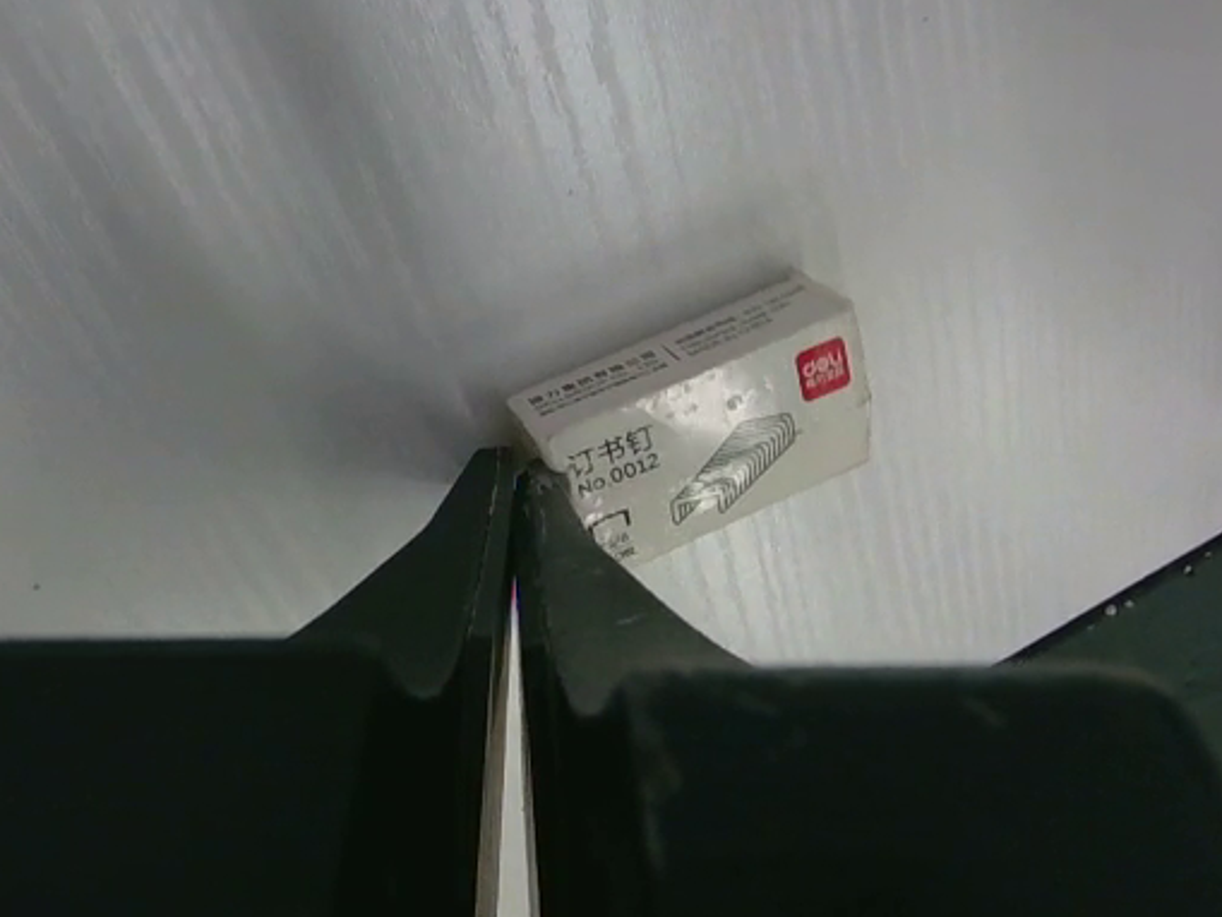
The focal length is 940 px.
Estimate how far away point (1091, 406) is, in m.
0.194
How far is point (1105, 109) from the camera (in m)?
0.159
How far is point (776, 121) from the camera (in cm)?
13.9
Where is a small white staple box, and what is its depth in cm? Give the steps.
Pixel: (697, 414)
Opposite edges: (670, 332), (747, 513)
Span in pixels = √((747 - 670)² + (513 - 332)²) = 197 px
Physical span ≈ 3.1 cm
Distance from the camera = focal length × physical span / span in pixels = 940 × 3.1 / 197 = 14.8 cm
